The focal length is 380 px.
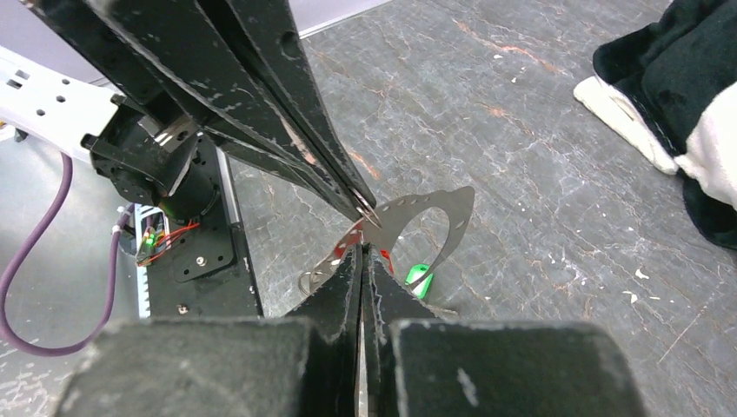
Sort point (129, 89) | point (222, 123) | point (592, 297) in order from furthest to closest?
point (592, 297)
point (222, 123)
point (129, 89)

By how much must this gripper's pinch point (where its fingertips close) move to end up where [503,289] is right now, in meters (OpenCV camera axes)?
(0.132, 0.060, 0.208)

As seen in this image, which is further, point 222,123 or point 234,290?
point 234,290

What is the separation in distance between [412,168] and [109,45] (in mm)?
353

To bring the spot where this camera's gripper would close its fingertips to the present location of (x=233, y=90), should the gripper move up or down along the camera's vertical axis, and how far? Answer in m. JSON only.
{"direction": "up", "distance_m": 0.055}

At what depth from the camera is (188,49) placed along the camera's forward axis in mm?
106

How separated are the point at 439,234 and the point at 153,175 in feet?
0.91

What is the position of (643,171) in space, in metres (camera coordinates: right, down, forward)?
(0.290, -0.040, 0.390)

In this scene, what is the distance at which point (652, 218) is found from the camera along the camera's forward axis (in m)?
0.37

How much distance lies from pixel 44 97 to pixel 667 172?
57.8cm

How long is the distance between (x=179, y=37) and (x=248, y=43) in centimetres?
2.2

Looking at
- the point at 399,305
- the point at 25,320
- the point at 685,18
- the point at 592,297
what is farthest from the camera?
the point at 25,320

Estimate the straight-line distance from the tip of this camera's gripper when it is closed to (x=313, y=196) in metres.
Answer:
0.30

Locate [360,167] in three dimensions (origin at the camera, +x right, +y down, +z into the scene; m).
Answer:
(-0.008, -0.051, 0.448)

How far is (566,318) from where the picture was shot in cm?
33.7

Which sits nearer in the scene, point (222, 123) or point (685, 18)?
point (222, 123)

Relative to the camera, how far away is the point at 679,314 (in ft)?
1.06

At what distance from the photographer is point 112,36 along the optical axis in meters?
0.11

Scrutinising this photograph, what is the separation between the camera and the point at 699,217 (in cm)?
35.4

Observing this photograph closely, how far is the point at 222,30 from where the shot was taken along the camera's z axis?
0.12m

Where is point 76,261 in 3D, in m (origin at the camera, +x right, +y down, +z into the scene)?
(-0.346, 0.062, 0.445)

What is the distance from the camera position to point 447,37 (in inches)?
20.74

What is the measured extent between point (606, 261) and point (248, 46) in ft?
1.21

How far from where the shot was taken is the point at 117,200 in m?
0.48

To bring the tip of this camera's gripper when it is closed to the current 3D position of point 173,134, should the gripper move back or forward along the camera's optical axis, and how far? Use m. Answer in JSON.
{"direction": "forward", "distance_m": 0.019}

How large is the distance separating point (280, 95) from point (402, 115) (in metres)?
0.36

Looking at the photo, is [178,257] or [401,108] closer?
[178,257]
